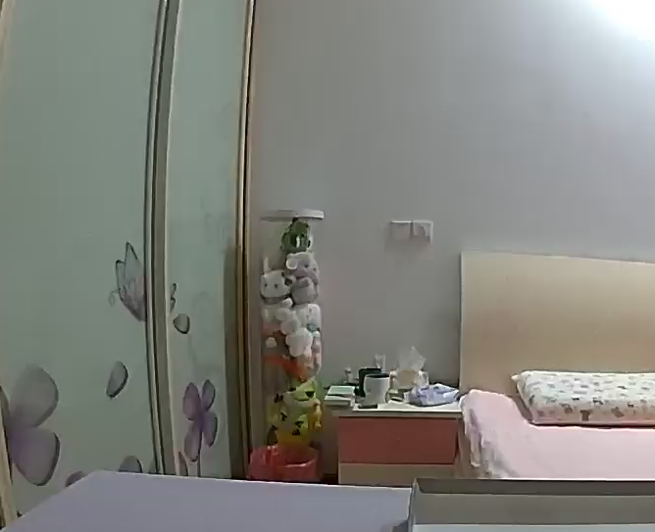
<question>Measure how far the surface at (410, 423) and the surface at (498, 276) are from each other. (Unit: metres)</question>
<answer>0.69</answer>
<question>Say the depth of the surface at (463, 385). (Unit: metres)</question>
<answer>2.29</answer>
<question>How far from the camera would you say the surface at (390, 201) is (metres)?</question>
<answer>2.44</answer>
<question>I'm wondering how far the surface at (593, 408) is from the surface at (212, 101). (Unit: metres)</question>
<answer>1.68</answer>
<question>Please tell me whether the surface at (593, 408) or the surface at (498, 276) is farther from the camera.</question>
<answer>surface at (498, 276)</answer>
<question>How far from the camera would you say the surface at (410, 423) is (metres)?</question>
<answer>2.05</answer>
